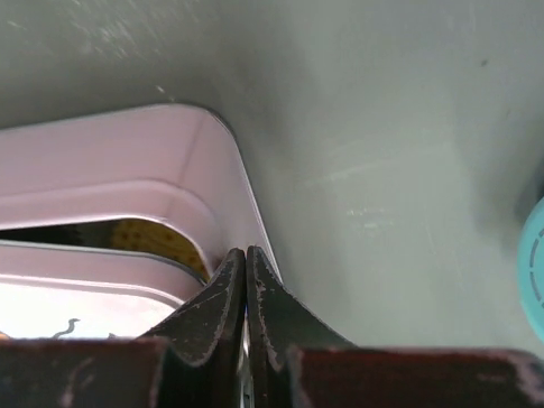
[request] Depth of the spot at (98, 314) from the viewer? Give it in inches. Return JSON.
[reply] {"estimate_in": 5.5}
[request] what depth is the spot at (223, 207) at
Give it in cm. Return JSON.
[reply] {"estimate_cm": 14.5}
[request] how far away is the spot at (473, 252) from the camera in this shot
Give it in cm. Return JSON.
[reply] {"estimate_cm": 20.7}
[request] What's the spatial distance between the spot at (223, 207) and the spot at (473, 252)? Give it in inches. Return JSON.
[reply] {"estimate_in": 5.0}
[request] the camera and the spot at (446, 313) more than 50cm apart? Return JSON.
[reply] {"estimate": false}
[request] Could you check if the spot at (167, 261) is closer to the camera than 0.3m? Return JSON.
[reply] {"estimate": true}
